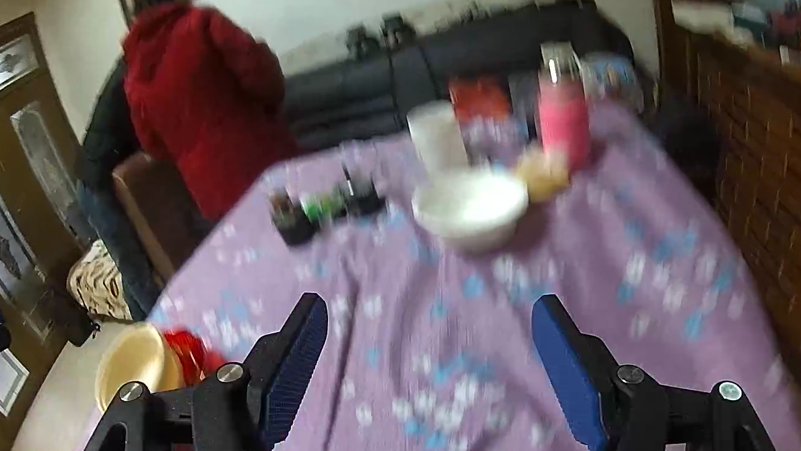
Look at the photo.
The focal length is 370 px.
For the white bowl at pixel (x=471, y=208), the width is six inches.
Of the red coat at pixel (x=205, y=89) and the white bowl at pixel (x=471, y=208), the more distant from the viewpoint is the red coat.
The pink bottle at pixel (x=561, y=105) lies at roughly twenty inches from the camera.
